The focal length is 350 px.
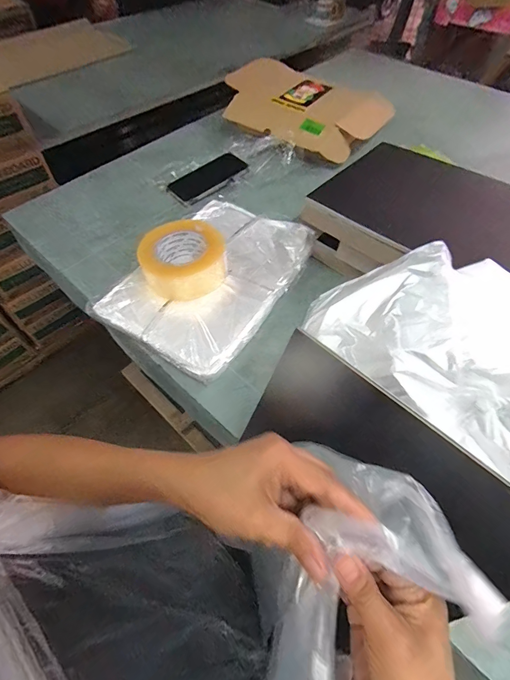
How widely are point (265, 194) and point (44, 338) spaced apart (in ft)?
3.90

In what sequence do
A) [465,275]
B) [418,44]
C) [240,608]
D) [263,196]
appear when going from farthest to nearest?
[418,44], [263,196], [465,275], [240,608]

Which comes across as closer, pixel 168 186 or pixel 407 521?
pixel 407 521

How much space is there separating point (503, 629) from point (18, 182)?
4.850ft

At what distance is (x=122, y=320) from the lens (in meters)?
0.53

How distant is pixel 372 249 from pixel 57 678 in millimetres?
566

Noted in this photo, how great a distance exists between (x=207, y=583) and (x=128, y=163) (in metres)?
0.88

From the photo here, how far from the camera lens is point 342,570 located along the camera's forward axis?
217 millimetres

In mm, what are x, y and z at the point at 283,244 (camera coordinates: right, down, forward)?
(50, -166, 607)

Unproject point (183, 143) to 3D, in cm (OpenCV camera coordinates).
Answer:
(-18.0, -49.7, 87.0)

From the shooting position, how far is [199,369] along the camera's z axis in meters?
0.47

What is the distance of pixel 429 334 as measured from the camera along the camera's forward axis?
38.6 cm

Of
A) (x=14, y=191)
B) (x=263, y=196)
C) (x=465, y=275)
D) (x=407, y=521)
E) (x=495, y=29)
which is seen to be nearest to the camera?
(x=407, y=521)

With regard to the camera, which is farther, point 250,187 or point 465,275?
point 250,187

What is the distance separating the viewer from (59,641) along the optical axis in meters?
0.20

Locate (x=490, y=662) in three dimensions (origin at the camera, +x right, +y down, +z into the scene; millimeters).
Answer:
(216, 296, 328)

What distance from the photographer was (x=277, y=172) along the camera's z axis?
2.425 ft

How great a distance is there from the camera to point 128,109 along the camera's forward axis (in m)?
1.51

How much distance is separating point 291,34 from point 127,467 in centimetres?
208.9

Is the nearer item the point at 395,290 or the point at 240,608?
the point at 240,608

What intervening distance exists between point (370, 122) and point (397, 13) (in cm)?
197.6

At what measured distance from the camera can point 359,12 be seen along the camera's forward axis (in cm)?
200.4

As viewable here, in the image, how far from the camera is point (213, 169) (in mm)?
764
